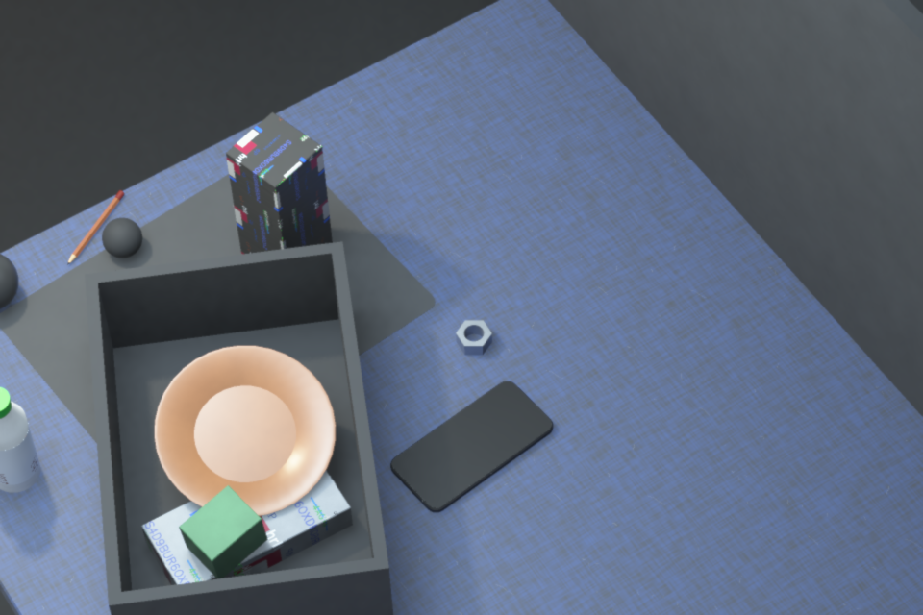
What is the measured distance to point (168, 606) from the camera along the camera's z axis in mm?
2467

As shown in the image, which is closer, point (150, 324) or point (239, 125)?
point (150, 324)

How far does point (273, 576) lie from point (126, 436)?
12.07 inches

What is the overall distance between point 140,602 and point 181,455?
203mm

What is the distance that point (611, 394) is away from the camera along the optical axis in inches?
106.82

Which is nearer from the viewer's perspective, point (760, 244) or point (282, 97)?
point (760, 244)

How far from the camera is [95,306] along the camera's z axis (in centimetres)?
264.4

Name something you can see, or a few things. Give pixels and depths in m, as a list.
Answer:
- nut [474, 330]: 2.754 m
- box [279, 188]: 2.644 m

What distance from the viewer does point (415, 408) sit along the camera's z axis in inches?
106.65

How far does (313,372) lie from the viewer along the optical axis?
273.3 cm

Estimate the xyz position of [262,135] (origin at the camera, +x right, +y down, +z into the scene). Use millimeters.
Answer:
(-199, -173, 2674)

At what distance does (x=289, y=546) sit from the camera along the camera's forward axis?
259.3cm

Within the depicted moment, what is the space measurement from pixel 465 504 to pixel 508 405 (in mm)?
119

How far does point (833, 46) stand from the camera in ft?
8.138

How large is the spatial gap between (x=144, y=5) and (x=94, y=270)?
1477 mm

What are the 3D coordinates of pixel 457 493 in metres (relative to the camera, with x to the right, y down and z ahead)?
(-0.004, 0.184, 2.641)

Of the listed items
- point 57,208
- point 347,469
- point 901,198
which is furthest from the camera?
point 57,208

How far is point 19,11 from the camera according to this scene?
13.856 ft
